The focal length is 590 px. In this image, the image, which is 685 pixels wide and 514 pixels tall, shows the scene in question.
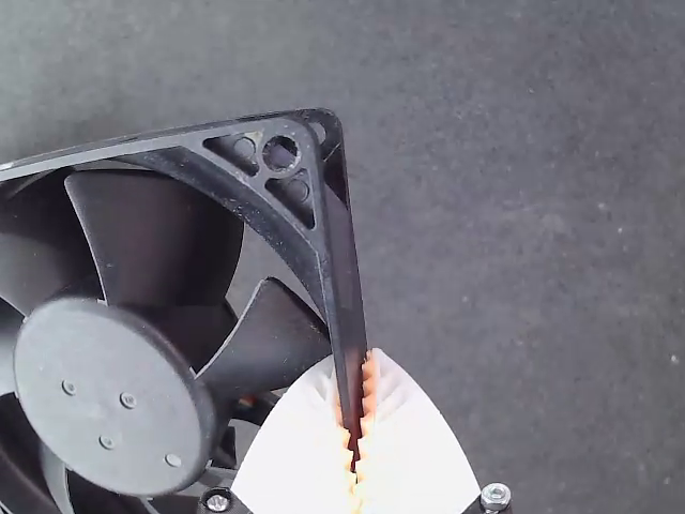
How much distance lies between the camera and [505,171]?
289 mm

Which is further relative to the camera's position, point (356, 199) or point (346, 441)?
point (356, 199)

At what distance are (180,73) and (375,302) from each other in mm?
182

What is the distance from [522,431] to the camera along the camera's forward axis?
295 mm

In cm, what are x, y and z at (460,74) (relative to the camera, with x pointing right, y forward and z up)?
(5.8, 29.0, 10.3)

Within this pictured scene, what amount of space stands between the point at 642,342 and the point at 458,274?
108 millimetres

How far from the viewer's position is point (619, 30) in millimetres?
266

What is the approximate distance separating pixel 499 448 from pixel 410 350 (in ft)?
0.242

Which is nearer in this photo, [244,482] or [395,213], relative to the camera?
[244,482]

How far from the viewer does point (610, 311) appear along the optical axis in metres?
0.279

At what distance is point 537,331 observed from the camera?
0.290 metres

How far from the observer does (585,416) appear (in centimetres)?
28.5

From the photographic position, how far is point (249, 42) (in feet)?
1.047

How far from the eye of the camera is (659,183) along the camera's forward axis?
0.878 ft

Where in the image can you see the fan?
(162,322)

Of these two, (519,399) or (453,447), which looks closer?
(453,447)

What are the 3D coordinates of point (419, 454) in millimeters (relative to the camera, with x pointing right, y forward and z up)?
(14, 114, -37)
